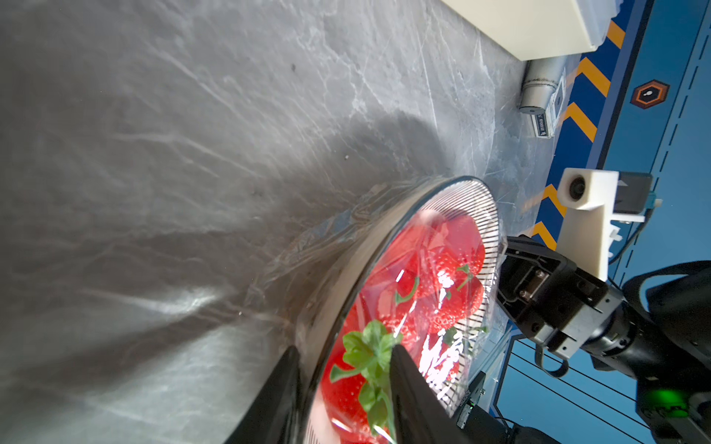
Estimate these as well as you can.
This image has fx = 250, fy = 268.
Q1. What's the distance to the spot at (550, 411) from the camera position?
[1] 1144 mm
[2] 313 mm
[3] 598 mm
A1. 3

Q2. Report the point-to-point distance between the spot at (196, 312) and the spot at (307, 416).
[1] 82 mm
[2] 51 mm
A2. 2

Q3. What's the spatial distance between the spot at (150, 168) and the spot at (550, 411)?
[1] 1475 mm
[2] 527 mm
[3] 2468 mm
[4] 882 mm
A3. 4

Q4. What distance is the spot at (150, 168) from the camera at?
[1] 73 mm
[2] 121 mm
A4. 1

